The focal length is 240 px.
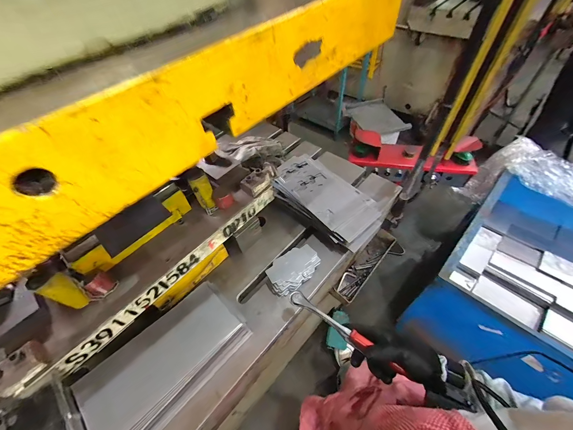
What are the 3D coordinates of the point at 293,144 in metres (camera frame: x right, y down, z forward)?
(0.028, -0.261, 0.896)

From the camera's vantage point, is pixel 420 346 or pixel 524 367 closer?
pixel 524 367

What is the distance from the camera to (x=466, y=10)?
165.2cm

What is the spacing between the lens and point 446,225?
157.4 cm

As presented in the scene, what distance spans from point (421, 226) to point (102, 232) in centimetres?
180.7

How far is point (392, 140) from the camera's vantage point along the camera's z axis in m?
2.64

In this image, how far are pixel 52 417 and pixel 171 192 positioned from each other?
39.6 centimetres

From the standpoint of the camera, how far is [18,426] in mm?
352

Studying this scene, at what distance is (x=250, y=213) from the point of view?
1.943 ft

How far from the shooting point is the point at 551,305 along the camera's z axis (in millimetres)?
1085

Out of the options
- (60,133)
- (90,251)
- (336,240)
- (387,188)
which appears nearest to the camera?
(60,133)

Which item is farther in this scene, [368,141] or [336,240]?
[368,141]

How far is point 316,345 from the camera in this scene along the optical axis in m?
1.26

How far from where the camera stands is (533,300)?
1117 millimetres

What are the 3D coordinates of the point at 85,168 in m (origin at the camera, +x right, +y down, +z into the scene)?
(-0.154, -0.036, 0.186)

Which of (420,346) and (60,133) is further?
(420,346)

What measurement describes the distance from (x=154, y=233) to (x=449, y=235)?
1.76 meters

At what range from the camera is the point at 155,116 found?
0.20 m

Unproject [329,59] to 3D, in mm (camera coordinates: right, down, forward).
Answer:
(59, -211, 331)

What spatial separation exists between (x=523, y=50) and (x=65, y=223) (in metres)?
2.56

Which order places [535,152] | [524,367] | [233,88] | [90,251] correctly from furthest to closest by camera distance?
[535,152] > [524,367] > [90,251] > [233,88]

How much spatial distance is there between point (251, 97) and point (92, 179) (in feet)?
0.56

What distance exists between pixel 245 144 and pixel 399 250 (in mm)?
1435
